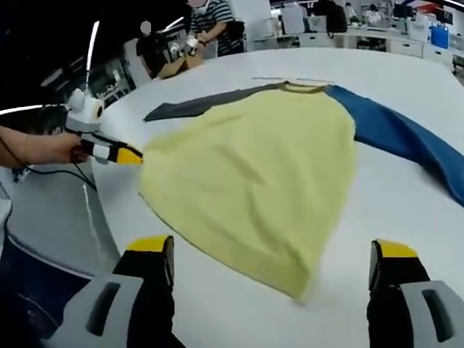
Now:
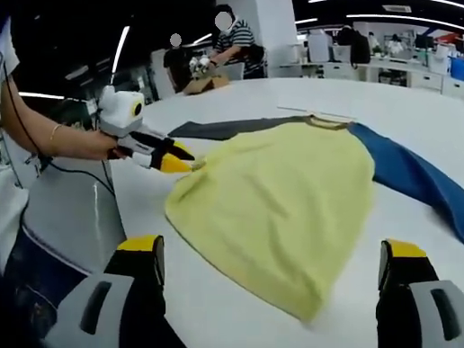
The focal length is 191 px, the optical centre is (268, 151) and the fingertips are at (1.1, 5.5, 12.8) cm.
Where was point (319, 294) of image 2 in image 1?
[306, 266]
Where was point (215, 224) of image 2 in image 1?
[191, 200]
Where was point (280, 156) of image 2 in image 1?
[254, 123]
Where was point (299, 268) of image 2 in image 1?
[283, 239]
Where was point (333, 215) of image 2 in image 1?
[314, 179]
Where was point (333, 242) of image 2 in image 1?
[316, 208]
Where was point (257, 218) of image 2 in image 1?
[234, 189]
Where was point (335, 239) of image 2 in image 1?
[319, 205]
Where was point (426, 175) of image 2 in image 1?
[413, 135]
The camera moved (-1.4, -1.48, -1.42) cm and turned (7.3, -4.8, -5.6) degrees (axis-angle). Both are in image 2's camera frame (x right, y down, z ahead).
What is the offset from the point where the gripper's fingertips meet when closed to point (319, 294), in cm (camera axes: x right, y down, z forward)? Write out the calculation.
In image 1: (306, 266)
Lens distortion: too large to triangulate
Depth by eye ≈ 13.4 cm
Right of the camera ≈ 4.7 cm
Down from the camera ≈ 13.2 cm
From the fingertips = (right, down, depth) - fingertips = (4.7, 13.2, 13.4) - (1.1, 5.5, 12.8) = (3.6, 7.7, 0.6) cm
Would closing now pinch that exact spot? no
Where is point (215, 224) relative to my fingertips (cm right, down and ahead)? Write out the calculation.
In image 1: (191, 200)
Lens distortion: too large to triangulate
Depth by eye ≈ 23.7 cm
Right of the camera ≈ -7.1 cm
Down from the camera ≈ 9.9 cm
From the fingertips = (right, down, depth) - fingertips = (-7.1, 9.9, 23.7) - (1.1, 5.5, 12.8) = (-8.2, 4.4, 10.9) cm
Would closing now pinch that exact spot? no
